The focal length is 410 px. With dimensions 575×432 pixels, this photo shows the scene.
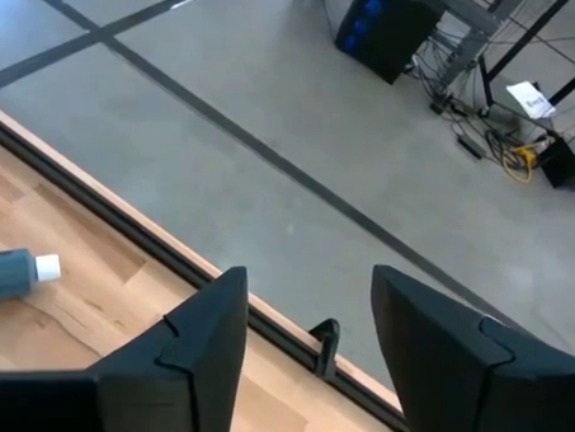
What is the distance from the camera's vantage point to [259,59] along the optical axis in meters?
2.358

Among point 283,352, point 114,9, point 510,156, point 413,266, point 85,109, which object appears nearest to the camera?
point 283,352

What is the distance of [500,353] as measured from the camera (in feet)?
0.209

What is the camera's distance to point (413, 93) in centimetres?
275.8

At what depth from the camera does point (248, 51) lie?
235.5 cm

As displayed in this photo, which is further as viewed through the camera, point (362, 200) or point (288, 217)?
point (362, 200)

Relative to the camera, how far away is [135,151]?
5.527 feet

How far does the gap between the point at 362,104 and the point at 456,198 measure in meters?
0.771

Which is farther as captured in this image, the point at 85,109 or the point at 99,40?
the point at 99,40

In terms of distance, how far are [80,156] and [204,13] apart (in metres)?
1.307

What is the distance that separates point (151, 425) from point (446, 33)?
325.2 centimetres

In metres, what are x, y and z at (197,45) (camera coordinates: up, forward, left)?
(0.925, 2.221, 0.489)

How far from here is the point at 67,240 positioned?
504 millimetres

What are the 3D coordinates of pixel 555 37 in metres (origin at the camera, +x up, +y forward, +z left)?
(1.812, 4.197, -2.719)

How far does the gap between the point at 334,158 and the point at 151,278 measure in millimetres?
1696

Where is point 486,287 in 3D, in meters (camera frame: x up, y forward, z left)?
(-0.349, 2.022, -0.970)

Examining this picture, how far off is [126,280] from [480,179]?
7.995ft

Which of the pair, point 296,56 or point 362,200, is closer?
point 362,200

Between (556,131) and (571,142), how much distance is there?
145mm

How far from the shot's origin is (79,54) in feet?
6.124

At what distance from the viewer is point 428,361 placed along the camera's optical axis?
0.078m

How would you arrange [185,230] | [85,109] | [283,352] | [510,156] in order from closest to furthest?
[283,352] → [185,230] → [85,109] → [510,156]

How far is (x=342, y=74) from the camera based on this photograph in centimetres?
257.3
